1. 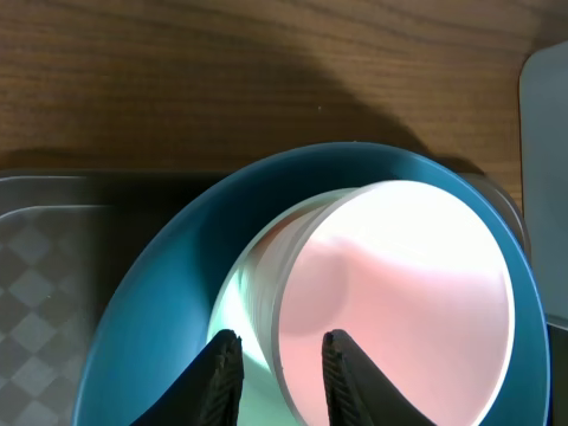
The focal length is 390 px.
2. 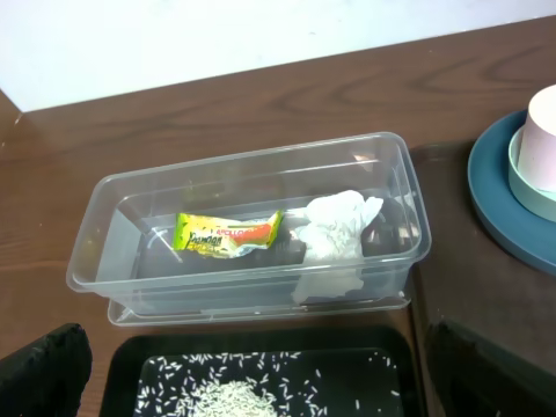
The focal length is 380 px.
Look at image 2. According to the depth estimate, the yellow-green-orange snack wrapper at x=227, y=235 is 419 millimetres from the camera.
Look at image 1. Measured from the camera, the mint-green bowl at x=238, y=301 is 138 millimetres away.
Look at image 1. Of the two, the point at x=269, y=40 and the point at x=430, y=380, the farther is the point at x=269, y=40.
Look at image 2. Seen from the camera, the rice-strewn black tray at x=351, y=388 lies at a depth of 331 millimetres.
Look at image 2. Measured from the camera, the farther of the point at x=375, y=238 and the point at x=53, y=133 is the point at x=53, y=133.
